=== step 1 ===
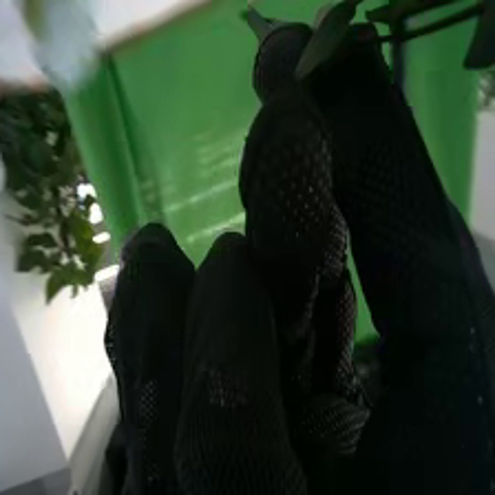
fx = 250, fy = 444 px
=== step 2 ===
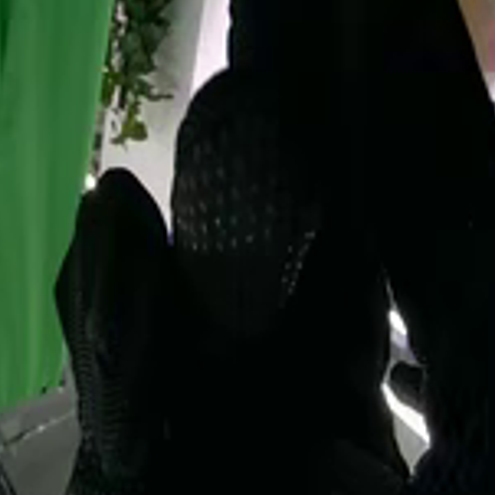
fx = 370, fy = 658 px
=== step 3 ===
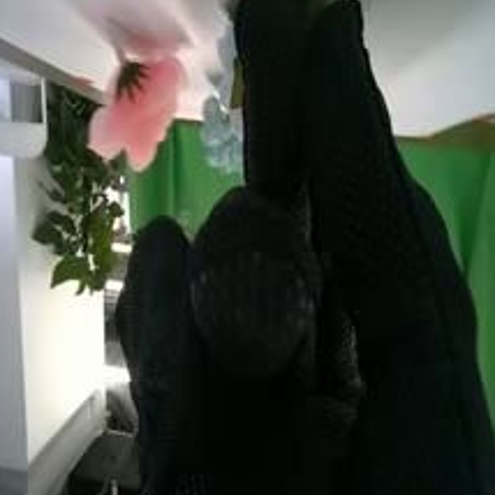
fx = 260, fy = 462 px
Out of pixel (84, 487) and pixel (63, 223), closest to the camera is pixel (63, 223).
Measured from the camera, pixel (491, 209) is 1.09 metres away.
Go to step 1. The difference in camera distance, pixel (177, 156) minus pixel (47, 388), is -1.20 metres.
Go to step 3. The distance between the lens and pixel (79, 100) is 2.44 metres.
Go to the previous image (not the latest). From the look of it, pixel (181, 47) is 2.55 metres from the camera.
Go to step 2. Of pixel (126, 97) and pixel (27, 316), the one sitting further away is pixel (126, 97).
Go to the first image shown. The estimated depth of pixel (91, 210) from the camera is 2.64 metres.
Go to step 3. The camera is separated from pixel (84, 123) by 2.45 metres.
